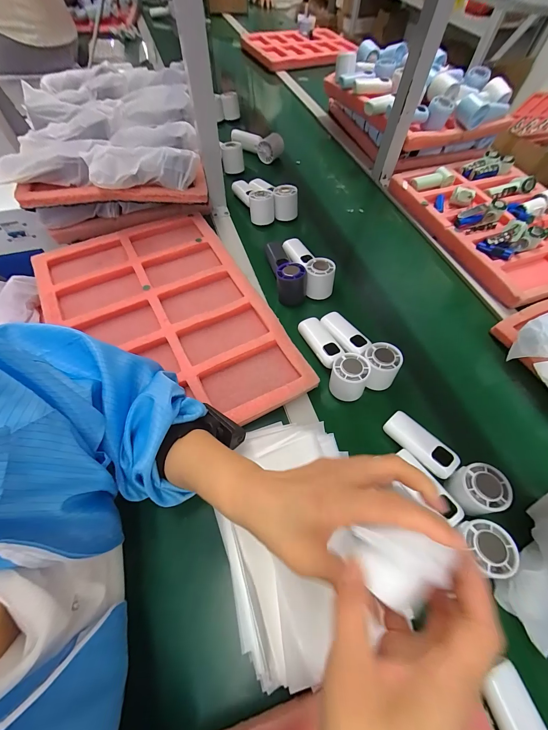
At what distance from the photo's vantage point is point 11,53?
2.802 feet

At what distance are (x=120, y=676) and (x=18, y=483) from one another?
18.7cm

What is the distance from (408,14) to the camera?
1.683 meters

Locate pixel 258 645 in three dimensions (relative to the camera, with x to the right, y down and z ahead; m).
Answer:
(-0.016, 0.284, 0.285)

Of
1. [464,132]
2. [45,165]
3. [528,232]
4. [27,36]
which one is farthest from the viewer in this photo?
[27,36]

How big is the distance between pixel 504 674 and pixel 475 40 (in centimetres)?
234.1

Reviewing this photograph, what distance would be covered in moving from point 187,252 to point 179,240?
1.45 inches

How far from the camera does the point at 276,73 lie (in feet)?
3.419

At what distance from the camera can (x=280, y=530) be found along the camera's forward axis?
0.211 metres

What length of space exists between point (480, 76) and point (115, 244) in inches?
35.52

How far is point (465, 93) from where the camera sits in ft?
2.024

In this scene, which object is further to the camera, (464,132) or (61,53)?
(61,53)

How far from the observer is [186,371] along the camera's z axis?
42.8 centimetres

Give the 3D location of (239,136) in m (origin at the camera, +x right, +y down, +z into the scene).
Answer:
(-0.093, -0.623, 0.769)

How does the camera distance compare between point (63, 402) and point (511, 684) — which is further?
point (511, 684)

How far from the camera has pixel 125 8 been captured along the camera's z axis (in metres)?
1.322

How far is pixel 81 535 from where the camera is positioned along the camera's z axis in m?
0.243

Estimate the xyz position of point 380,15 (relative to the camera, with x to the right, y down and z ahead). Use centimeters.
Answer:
(64.8, -212.0, 171.1)

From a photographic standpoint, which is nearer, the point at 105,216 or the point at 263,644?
the point at 263,644

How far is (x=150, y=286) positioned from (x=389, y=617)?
1.762 ft

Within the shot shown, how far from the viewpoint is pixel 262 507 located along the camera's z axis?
0.730 ft

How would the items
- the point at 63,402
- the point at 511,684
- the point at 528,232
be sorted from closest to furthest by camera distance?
1. the point at 63,402
2. the point at 511,684
3. the point at 528,232

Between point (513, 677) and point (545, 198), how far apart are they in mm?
822
